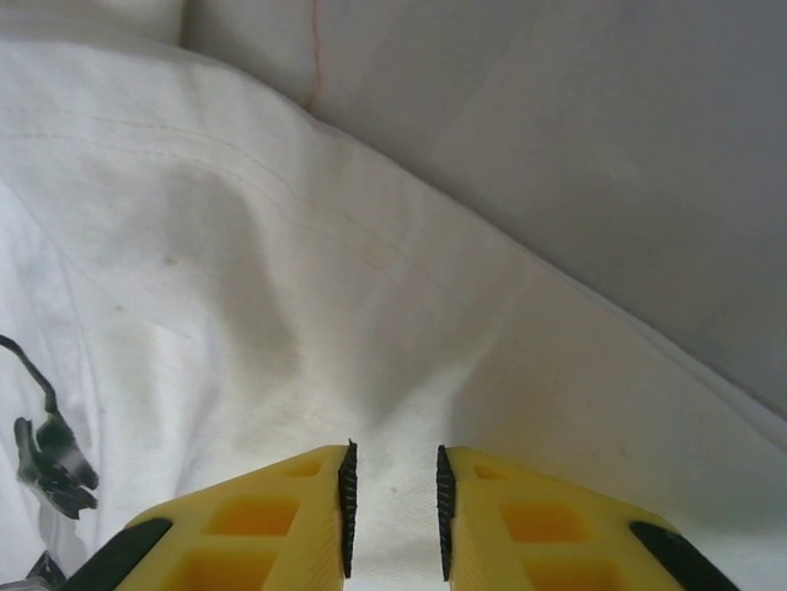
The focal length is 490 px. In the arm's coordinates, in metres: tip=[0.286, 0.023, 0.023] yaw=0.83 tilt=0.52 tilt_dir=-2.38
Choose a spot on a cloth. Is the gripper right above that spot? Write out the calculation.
Cloth: at (236, 292)
Spot straight below the gripper: (424, 434)
Error right in the picture ≈ -0.048 m
Error up in the picture ≈ 0.023 m
Picture right, in the arm's axes = (cos(yaw), sin(yaw)) = (cos(0.83), sin(0.83)) = (0.675, 0.738)
Picture up, in the arm's axes = (-sin(yaw), cos(yaw)) = (-0.738, 0.675)
Move = error right × picture right + error up × picture up = -0.048 × (0.675, 0.738) + 0.023 × (-0.738, 0.675) = (-0.049, -0.020) m
Target = tip + move = (0.286, 0.023) + (-0.049, -0.020) = (0.237, 0.003) m
Distance to move = √((-0.049)² + (-0.020)²) = 0.053 m
Lined up (within 0.02 m)? 0.053 ≥ 0.02, so no
